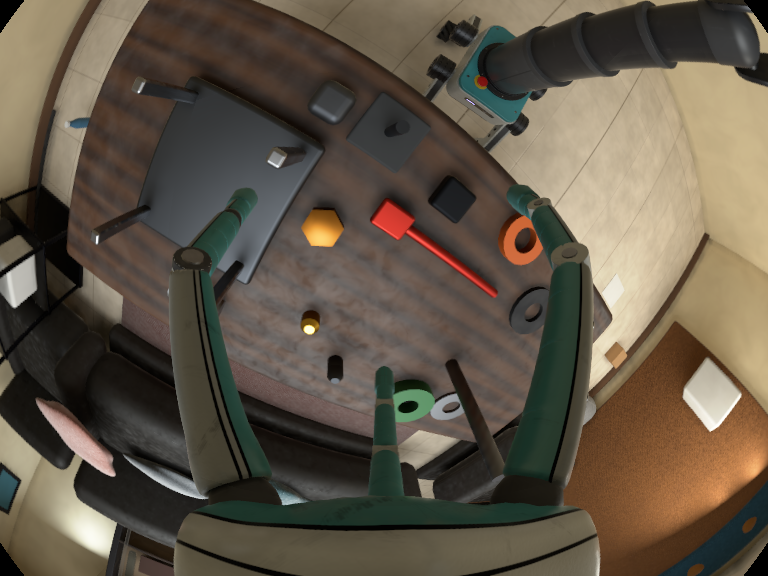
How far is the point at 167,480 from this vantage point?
40.41 inches

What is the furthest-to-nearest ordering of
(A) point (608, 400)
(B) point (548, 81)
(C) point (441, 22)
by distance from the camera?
1. (A) point (608, 400)
2. (C) point (441, 22)
3. (B) point (548, 81)

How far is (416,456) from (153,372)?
2284 millimetres

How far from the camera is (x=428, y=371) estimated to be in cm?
52.3

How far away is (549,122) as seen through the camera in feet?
3.399

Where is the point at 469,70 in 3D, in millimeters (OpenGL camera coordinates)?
(246, 625, -600)

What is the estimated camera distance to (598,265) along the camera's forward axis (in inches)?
58.84

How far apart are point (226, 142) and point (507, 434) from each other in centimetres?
227.0

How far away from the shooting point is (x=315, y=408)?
5.613 ft

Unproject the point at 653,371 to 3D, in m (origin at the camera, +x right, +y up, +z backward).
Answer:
(2.626, -0.814, -1.704)

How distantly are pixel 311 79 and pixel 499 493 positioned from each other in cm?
39.0

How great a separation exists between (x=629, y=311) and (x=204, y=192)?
2889 mm

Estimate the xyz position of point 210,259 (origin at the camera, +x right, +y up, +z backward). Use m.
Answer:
(-0.059, 0.010, -0.081)

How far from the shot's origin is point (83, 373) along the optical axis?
80.5 centimetres

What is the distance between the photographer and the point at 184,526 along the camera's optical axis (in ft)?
0.076

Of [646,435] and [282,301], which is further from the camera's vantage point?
[646,435]

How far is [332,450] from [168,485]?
1233mm

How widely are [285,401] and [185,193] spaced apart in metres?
1.666

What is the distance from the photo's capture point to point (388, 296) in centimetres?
42.9

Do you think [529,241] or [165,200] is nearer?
[165,200]

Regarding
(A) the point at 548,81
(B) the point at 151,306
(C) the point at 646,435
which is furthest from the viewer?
(C) the point at 646,435

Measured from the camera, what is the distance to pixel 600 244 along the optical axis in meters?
1.416

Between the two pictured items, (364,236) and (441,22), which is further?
(441,22)
